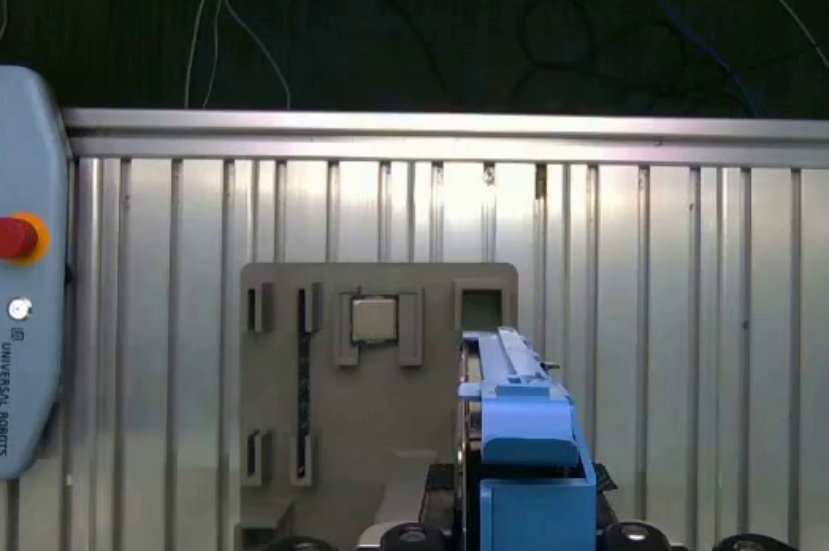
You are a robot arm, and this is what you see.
- Tell me the width of the small chip at [373, 320] in the real world.
- 1.3 inches
- What's the distance from my viewpoint to the slatted table at [761, 371]?
- 19.2 inches
- Out of the grey holder at [309, 388] and the disk at [515, 388], which is closer in?
- the disk
- Length of the straight line joining the small chip at [373, 320] and the slatted table at [761, 371]?
- 11.9 inches
